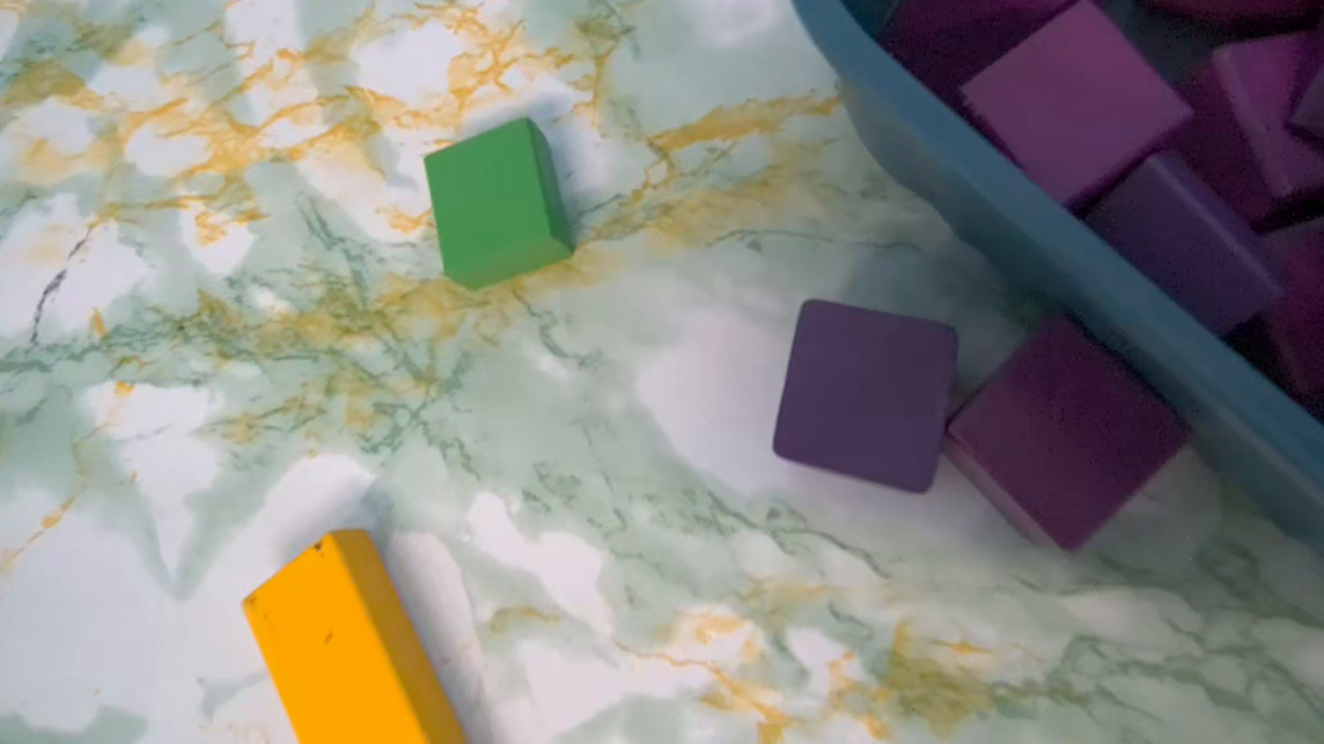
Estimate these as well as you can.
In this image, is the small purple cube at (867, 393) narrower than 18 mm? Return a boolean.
False
